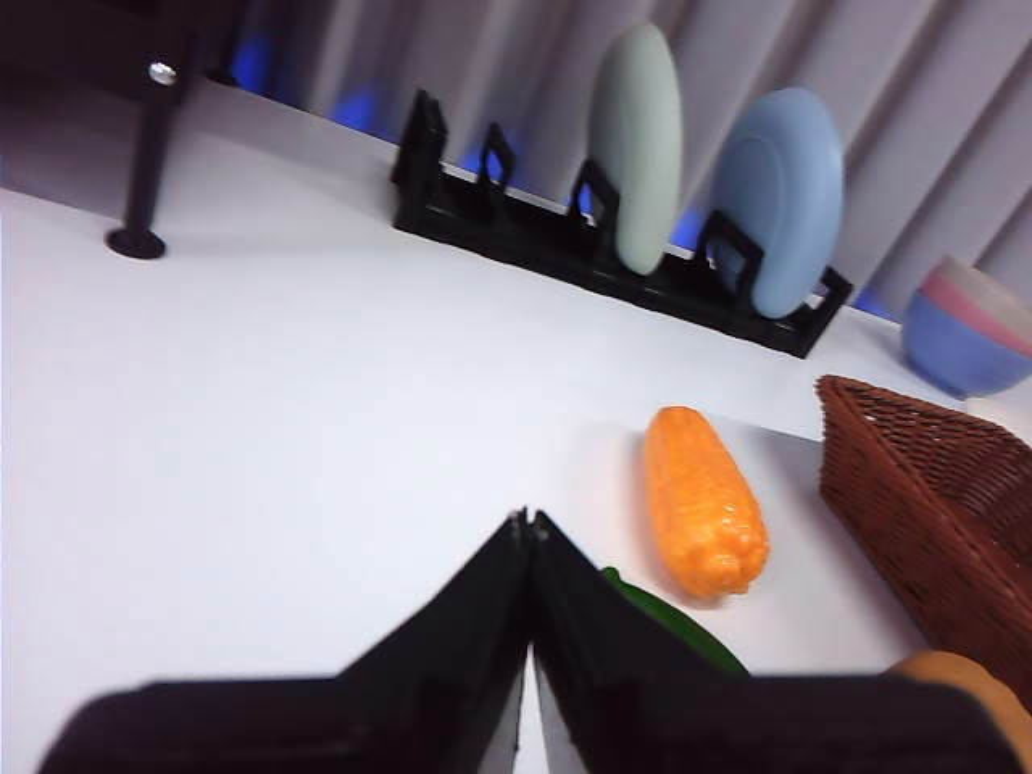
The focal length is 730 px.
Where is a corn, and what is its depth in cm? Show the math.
Location: (703, 503)
Edges: (648, 516), (748, 487)
Span in the image = √((748 - 648)² + (516 - 487)²) = 104 px
Physical span ≈ 4.8 cm
Distance = focal length · physical span / span in the image = 730 · 4.8 / 104 = 33.7 cm
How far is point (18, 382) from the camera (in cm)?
27.7
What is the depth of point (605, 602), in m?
0.095
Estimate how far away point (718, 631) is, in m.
0.323
